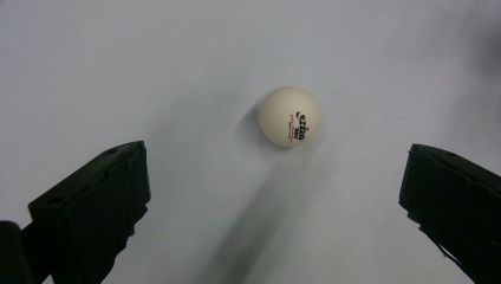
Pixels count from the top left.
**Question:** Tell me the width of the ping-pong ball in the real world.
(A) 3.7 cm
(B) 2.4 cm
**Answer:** A

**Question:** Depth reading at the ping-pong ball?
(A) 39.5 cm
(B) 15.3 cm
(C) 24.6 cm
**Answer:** B

